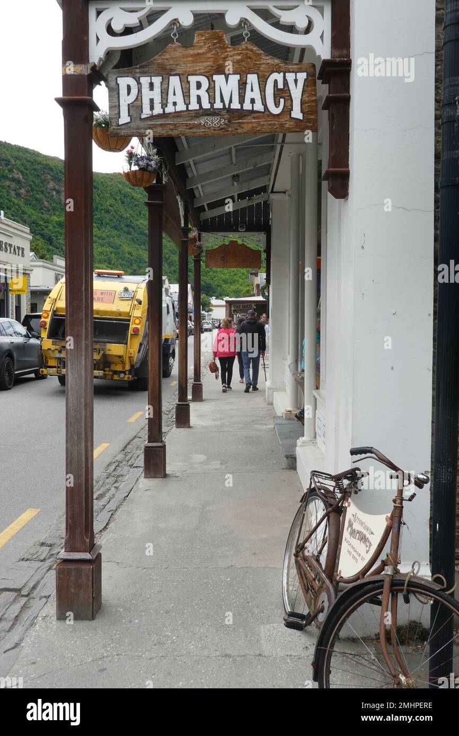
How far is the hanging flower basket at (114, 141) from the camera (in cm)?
456.6
